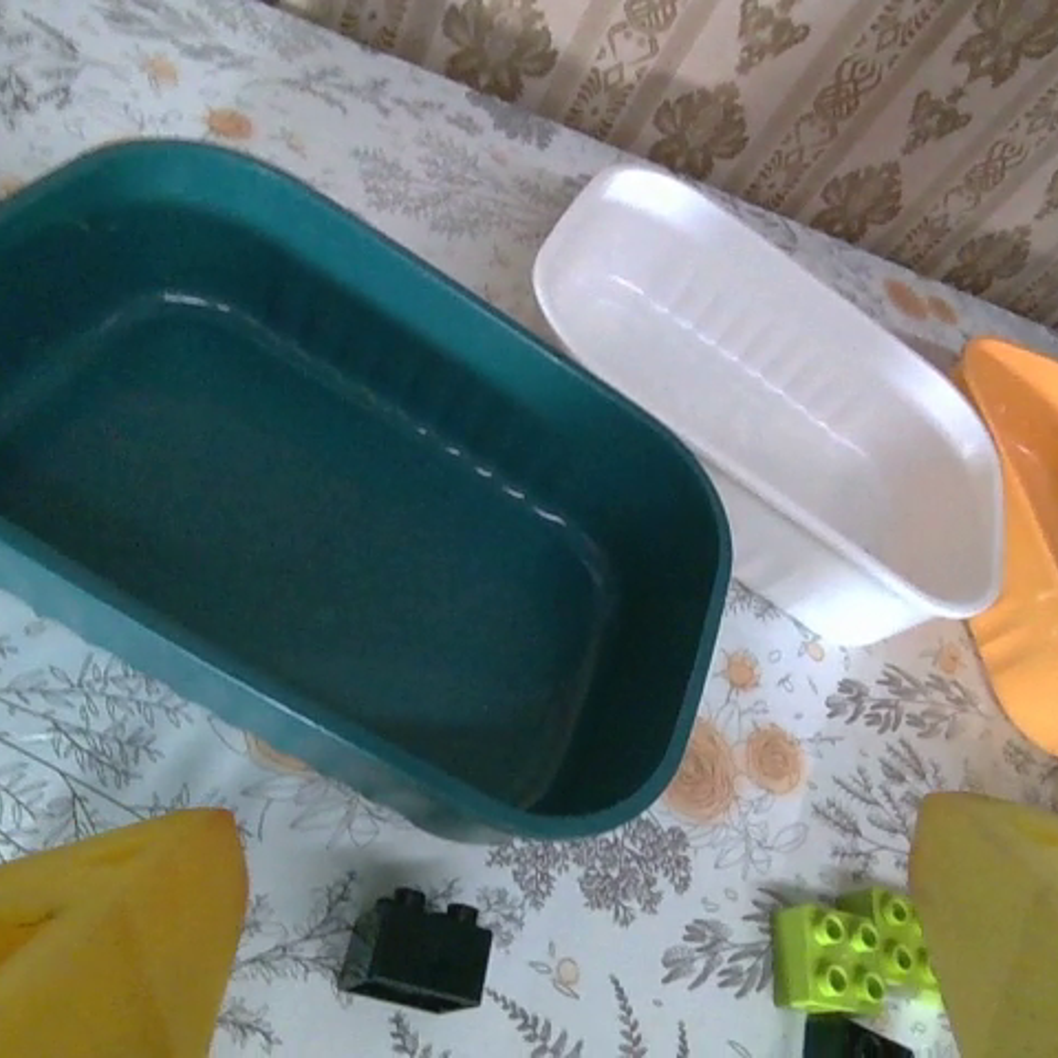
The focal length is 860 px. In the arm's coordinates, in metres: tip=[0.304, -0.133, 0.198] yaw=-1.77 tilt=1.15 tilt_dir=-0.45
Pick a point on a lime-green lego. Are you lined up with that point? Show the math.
Lime-green lego: pixel (825, 948)
Going straight down, the gripper lands at: (253, 1024)
Error right in the image ≈ 0.183 m
Error up in the image ≈ 0.029 m
Image right, in the arm's axes = (cos(yaw), sin(yaw)) = (cos(-1.77), sin(-1.77)) = (-0.198, -0.980)
Image up, in the arm's axes = (-sin(yaw), cos(yaw)) = (0.980, -0.198)
Move = error right · image right + error up · image up = 0.183 · (-0.198, -0.980) + 0.029 · (0.980, -0.198) = (-0.008, -0.185) m
Goal = tip + move = (0.304, -0.133) + (-0.008, -0.185) = (0.296, -0.318) m
Length of the move = √((-0.008)² + (-0.185)²) = 0.185 m
Lined up (within 0.02 m)? 0.185 ≥ 0.02, so no
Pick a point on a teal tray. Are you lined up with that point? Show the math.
Teal tray: pixel (164, 395)
Going straight down, the gripper lands at: (253, 1024)
Error right in the image ≈ -0.070 m
Error up in the image ≈ 0.188 m
Image right, in the arm's axes = (cos(yaw), sin(yaw)) = (cos(-1.77), sin(-1.77)) = (-0.198, -0.980)
Image up, in the arm's axes = (-sin(yaw), cos(yaw)) = (0.980, -0.198)
Move = error right · image right + error up · image up = -0.070 · (-0.198, -0.980) + 0.188 · (0.980, -0.198) = (0.198, 0.031) m
Goal = tip + move = (0.304, -0.133) + (0.198, 0.031) = (0.502, -0.102) m
Length of the move = √(0.198² + 0.031²) = 0.200 m
Lined up (within 0.02 m)? 0.200 ≥ 0.02, so no
